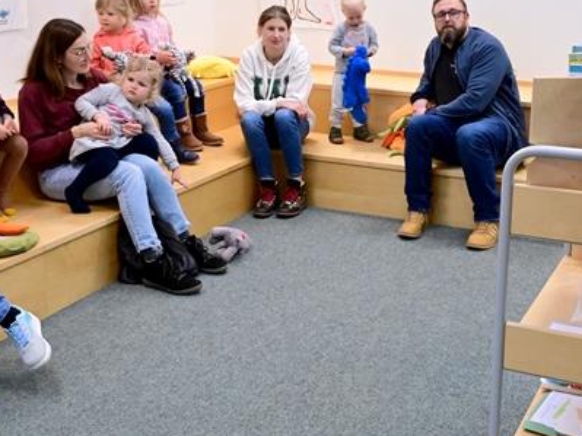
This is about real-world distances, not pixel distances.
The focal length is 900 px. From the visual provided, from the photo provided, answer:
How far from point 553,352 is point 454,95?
8.04 ft

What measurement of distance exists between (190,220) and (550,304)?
7.20 ft

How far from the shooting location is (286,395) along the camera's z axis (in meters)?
2.55

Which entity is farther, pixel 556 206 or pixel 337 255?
pixel 337 255

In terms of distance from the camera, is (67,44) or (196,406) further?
(67,44)

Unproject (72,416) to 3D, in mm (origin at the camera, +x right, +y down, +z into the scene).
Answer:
(-581, 530, 2496)

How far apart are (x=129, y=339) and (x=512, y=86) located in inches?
79.8

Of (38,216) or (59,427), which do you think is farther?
(38,216)

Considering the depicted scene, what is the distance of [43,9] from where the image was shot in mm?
4003

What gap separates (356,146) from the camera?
14.3 ft

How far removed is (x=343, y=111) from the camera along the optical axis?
442 cm

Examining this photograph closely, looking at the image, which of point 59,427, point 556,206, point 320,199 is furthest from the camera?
point 320,199

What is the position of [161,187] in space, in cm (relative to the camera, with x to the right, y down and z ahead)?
(-48, -12, 343)

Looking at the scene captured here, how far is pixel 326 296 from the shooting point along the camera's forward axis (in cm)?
322

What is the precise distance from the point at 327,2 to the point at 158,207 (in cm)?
193

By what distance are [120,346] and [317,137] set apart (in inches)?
76.4

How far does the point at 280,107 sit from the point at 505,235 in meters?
2.56

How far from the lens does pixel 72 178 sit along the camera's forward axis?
11.2ft

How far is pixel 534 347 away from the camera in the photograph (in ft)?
5.47

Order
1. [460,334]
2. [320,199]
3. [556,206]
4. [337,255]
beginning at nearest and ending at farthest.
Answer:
[556,206] → [460,334] → [337,255] → [320,199]

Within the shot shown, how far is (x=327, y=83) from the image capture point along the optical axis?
4.65 metres

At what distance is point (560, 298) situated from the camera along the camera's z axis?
75.2 inches

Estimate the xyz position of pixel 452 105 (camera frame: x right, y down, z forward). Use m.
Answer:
(0.70, -0.48, 3.80)
